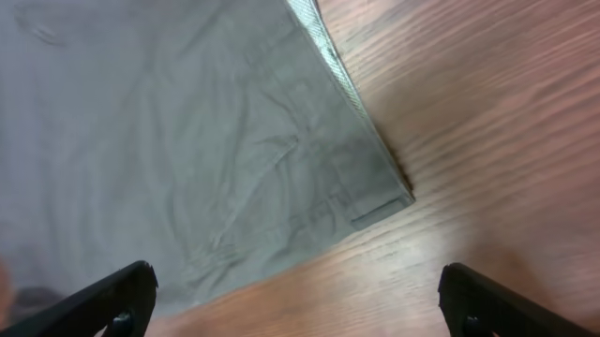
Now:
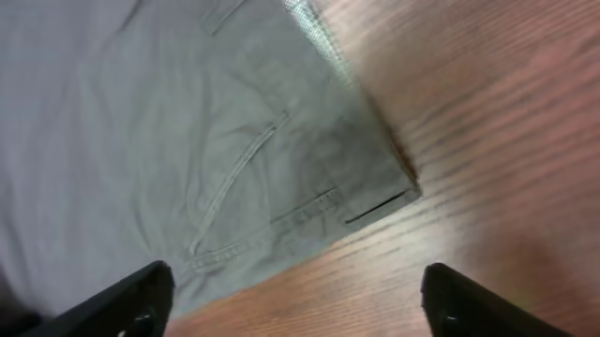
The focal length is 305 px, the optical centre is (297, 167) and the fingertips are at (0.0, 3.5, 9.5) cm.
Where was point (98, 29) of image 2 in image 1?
[162, 53]
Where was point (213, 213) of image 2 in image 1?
[238, 210]
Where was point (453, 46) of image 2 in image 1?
[439, 90]
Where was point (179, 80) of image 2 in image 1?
[222, 98]
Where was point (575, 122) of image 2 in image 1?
[534, 152]
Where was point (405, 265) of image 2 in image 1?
[401, 267]
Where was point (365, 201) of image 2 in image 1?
[369, 203]
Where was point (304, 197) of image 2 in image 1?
[318, 198]
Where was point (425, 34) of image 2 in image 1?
[418, 79]
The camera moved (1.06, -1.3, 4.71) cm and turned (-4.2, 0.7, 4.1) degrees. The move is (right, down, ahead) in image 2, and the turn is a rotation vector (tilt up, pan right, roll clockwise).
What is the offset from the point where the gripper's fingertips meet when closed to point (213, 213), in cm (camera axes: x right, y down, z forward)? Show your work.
Match in image 1: (238, 210)
Lens distortion: small
Corrected for the turn = (238, 210) rotated by (4.2, -0.7, -4.1) degrees = (237, 192)
Parallax in x = 237 - 213 = 24 px
Pixels from centre = 237 - 297 = -60 px
Depth = (focal length × move right - pixels from centre × move ahead) / parallax = (305 × 1.06 - (-60) × 4.71) / 24 = (323.3 - (-282.6)) / 24 = 605.9 / 24 = 25.2 cm
Right of the camera = (x - centre x) × depth / focal length = (213 - 297) × 25.2 / 305 = -6.9 cm
Down from the camera = (y - centre y) × depth / focal length = (213 - 167) × 25.2 / 305 = 3.8 cm
Offset = (right, down, depth) - fingertips = (-6.9, 3.8, 25.2) - (0.0, 3.5, 9.5) = (-6.9, 0.3, 15.7) cm
Would closing now pinch that exact spot? no
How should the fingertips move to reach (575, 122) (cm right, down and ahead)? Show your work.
Match in image 1: (534, 152)
Lens distortion: small
Corrected for the turn = (534, 152) rotated by (4.2, -0.7, -4.1) degrees = (528, 113)
Parallax in x = 528 - 575 = -47 px
Pixels from centre = 528 - 297 = 231 px
Depth = (focal length × move right - pixels from centre × move ahead) / parallax = (305 × 1.06 - 231 × 4.71) / (-47) = (323.3 - 1088.01) / (-47) = -764.71 / (-47) = 16.3 cm
Right of the camera = (x - centre x) × depth / focal length = (575 - 297) × 16.3 / 305 = 14.9 cm
Down from the camera = (y - centre y) × depth / focal length = (122 - 167) × 16.3 / 305 = -2.4 cm
Offset = (right, down, depth) - fingertips = (14.9, -2.4, 16.3) - (0.0, 3.5, 9.5) = (14.9, -5.9, 6.8) cm
Would closing now pinch that exact spot? no
